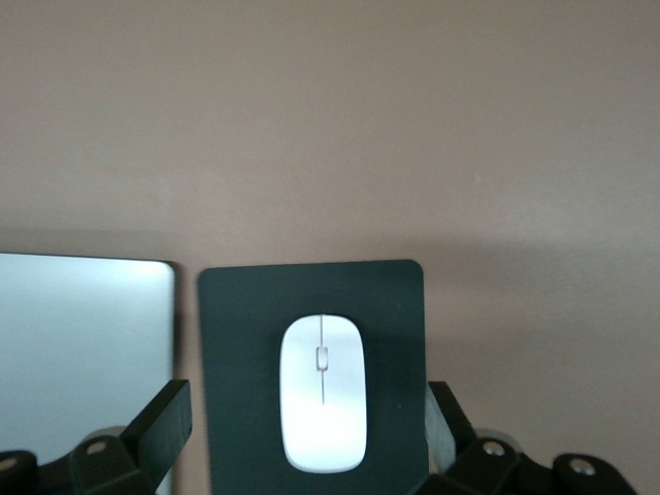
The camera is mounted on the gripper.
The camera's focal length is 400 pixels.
From where this photo was taken, how far away is the silver closed laptop at [84, 352]? Use centimetres.
28.1 cm
From where this photo was taken, how far away is the white mouse at [322, 392]? Use centimetres.
27.6 cm
how far is the silver closed laptop at [84, 352] off the gripper centerline, left or right? Use centimetres.
left: 16.7 cm
